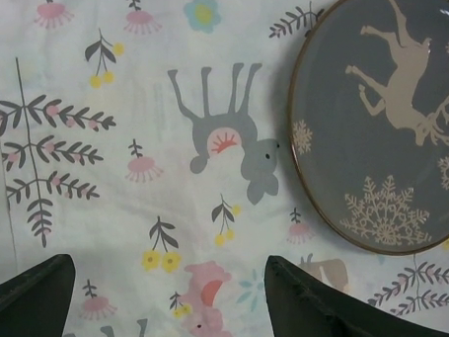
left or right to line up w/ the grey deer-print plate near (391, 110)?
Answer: Right
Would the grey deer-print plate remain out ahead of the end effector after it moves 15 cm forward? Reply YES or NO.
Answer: YES
